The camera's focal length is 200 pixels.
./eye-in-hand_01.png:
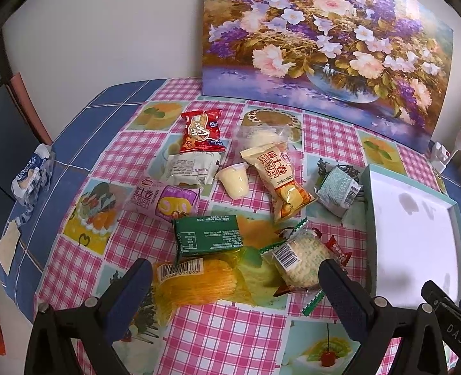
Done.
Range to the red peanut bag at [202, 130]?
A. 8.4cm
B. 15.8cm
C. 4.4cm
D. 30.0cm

D

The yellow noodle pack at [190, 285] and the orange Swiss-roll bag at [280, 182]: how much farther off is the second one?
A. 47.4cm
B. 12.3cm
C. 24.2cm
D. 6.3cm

D

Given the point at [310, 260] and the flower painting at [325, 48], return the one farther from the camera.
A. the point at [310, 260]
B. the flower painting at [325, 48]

B

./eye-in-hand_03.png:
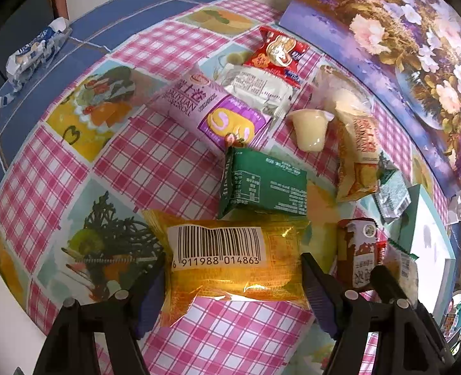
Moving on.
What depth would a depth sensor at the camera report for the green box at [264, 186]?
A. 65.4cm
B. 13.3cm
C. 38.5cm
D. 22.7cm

B

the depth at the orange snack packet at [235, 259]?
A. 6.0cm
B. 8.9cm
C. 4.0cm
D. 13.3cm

B

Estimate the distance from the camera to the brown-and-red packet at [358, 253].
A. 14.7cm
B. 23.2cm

A

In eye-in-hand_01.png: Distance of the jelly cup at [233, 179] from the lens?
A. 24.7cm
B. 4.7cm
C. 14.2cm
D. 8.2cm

A

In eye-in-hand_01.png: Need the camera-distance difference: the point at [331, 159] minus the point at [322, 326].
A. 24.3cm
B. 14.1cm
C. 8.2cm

B

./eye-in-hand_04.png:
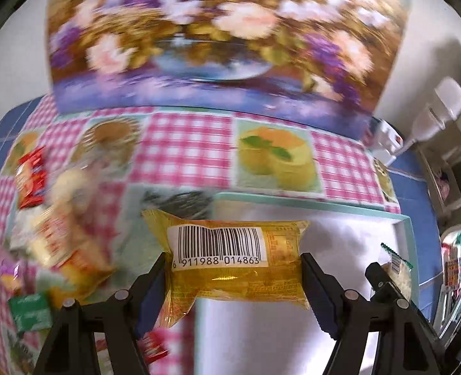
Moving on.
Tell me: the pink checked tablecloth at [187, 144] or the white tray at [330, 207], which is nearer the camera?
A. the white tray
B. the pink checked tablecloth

A

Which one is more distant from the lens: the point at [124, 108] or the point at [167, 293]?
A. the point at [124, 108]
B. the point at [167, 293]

A

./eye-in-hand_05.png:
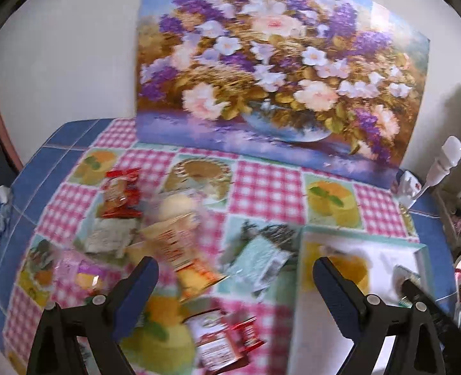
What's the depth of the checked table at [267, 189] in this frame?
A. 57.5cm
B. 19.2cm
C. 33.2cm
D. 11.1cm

C

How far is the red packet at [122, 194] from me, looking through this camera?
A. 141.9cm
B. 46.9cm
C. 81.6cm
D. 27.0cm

D

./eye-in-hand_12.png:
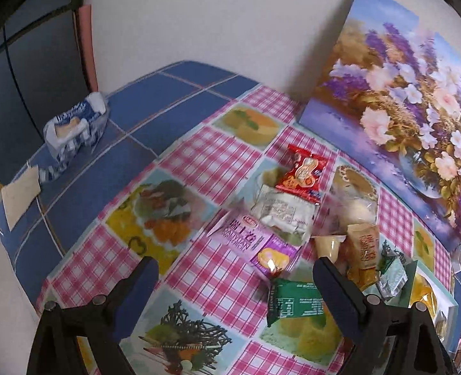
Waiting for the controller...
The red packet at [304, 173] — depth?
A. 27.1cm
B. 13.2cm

A

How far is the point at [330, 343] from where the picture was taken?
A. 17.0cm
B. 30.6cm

A

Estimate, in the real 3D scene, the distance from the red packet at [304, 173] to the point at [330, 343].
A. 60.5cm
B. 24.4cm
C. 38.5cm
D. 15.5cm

B

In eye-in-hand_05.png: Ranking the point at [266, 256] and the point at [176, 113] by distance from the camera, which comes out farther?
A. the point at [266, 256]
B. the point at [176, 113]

B

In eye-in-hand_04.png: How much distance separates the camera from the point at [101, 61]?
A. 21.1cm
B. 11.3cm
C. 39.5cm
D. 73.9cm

A

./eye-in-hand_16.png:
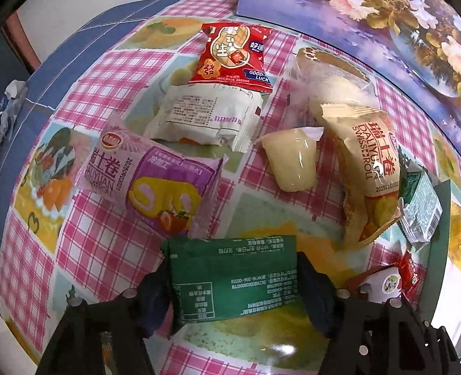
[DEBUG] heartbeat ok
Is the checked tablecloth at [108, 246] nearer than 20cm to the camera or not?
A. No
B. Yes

B

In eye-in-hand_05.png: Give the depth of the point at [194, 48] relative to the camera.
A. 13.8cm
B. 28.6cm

B

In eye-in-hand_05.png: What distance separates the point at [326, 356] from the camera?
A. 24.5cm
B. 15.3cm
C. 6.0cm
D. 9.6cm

B

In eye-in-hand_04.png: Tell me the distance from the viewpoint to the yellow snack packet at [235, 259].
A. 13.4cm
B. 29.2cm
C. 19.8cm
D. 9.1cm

D

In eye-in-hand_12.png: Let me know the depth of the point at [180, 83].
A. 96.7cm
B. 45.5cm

B

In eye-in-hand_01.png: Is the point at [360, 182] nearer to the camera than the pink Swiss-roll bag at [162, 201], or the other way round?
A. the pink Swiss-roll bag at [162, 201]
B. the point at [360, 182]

A

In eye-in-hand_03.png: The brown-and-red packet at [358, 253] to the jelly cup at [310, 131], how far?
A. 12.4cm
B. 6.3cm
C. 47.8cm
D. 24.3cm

A

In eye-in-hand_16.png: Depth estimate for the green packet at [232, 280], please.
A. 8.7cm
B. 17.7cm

A

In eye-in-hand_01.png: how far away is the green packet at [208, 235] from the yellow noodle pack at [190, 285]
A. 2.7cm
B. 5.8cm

B

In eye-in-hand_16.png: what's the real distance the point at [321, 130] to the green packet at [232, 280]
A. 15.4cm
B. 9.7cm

B

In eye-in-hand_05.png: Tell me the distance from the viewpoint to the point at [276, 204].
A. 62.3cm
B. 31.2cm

B

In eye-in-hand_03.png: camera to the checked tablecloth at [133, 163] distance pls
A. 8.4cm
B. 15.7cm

B

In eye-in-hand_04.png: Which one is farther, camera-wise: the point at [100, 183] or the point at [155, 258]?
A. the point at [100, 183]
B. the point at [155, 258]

A

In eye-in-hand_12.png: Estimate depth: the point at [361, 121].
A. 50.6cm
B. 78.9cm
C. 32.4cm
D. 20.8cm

C

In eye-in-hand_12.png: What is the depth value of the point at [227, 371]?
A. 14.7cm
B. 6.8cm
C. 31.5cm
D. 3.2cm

A

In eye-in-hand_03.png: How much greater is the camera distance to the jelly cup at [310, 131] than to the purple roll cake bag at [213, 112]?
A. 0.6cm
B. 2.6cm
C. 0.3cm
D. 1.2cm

B

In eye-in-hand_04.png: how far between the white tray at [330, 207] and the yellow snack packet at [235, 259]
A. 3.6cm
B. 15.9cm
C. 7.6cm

B

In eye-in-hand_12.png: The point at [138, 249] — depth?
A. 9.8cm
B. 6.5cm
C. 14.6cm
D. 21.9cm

D

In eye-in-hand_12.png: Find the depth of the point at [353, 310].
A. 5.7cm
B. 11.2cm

A

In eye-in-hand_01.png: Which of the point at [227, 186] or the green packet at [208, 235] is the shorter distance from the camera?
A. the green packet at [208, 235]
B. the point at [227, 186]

A

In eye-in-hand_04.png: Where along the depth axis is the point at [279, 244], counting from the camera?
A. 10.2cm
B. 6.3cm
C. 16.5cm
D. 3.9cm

A

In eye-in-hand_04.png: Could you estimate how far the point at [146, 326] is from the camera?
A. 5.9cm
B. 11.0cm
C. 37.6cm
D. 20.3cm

A

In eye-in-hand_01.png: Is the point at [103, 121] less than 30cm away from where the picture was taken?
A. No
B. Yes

A

